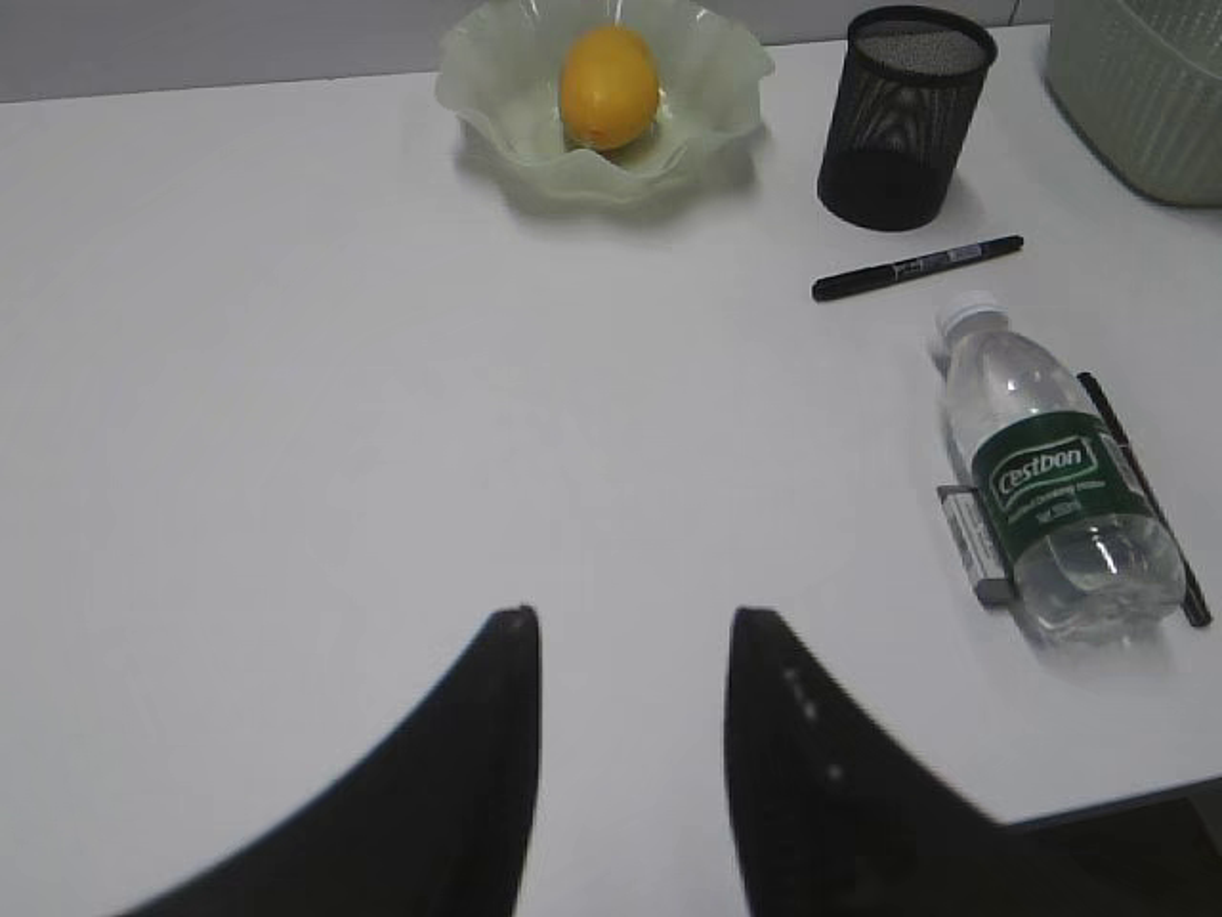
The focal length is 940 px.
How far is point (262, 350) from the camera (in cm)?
48.4
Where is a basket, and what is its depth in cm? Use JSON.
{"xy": [1135, 65], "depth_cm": 57.4}
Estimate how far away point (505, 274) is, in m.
0.53
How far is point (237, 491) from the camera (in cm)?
42.4
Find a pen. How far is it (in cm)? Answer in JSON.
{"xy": [871, 277], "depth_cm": 52.6}
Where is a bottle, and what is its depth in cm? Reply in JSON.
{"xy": [1096, 564], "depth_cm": 35.7}
